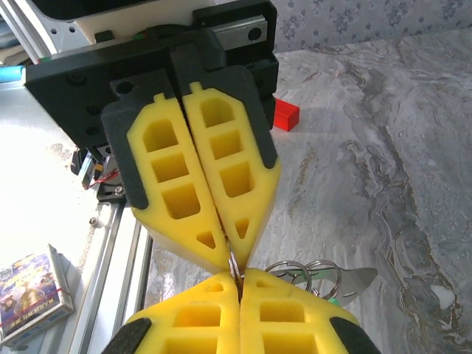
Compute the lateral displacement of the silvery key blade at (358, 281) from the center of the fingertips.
Right 0.118m
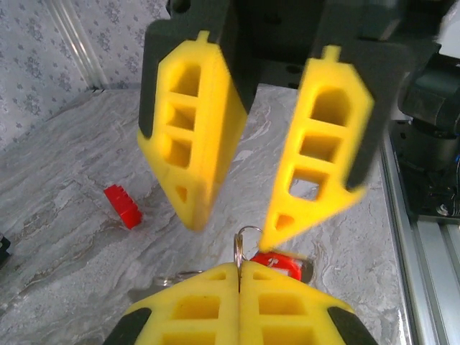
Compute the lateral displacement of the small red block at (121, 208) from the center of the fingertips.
Left 0.150m
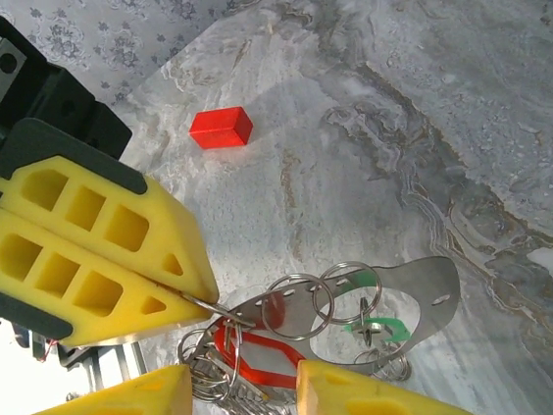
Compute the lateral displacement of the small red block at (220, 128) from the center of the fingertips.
Left 0.021m
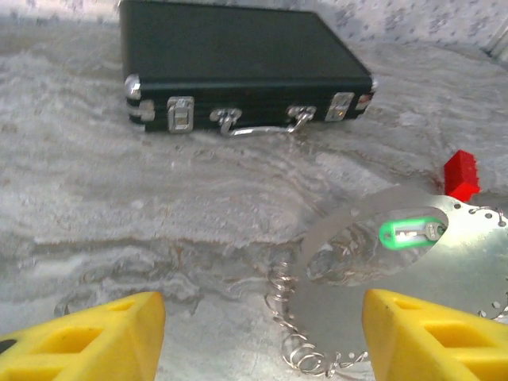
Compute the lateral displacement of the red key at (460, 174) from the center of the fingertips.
Right 0.236m
